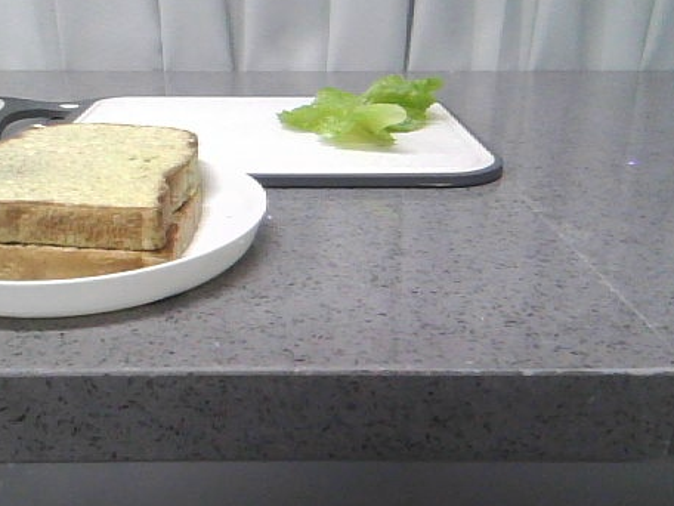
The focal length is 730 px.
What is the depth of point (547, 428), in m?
0.268
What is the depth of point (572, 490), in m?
0.306
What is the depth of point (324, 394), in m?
0.261
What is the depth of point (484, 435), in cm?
26.9
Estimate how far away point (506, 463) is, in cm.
30.0
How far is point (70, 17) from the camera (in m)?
0.818
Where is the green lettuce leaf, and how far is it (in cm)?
(393, 104), 55.1 cm
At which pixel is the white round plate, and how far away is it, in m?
(232, 209), 0.398 m
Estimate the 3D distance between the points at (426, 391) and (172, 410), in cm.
9.2
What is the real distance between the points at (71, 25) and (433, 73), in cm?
41.8
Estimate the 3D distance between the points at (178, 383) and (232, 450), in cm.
3.4
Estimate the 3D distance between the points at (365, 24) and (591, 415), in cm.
64.7
